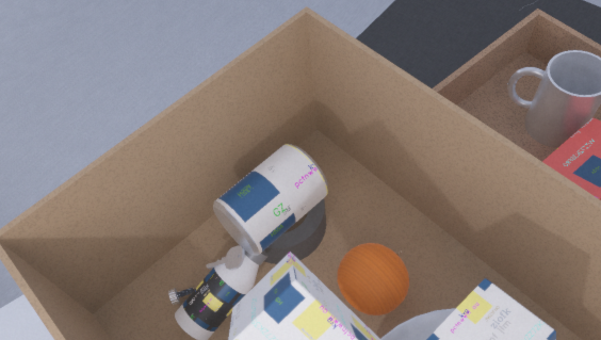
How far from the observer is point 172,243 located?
0.71 m

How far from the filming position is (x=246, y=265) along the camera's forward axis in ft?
2.02

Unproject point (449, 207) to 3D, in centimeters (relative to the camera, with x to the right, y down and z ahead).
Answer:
(17.3, 4.4, 65.0)

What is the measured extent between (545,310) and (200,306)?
389 mm

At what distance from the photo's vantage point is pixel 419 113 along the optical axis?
573 millimetres

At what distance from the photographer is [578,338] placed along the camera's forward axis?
0.61 meters

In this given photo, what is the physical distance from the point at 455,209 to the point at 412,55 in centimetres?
31.2

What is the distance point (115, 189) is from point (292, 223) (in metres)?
0.19

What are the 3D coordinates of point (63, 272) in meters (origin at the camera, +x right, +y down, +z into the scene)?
(-0.255, 0.110, 0.586)

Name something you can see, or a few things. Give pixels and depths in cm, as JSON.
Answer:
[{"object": "mug", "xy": [557, 104], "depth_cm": 68.8}, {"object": "bottle", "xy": [217, 296], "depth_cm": 60.8}]

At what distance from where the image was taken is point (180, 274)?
0.69 m

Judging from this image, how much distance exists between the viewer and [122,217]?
1.974 feet

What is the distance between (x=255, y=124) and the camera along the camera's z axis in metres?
0.68

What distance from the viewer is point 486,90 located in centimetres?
81.1
